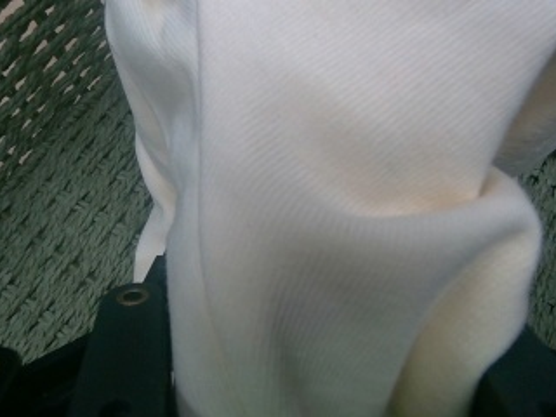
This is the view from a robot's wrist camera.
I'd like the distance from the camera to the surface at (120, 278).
16.4 cm
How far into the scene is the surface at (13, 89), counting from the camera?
15.1 cm
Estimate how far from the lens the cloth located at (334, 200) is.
5.3 cm
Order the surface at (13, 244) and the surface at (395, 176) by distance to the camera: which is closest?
the surface at (395, 176)
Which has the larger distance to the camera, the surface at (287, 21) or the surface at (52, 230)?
the surface at (52, 230)
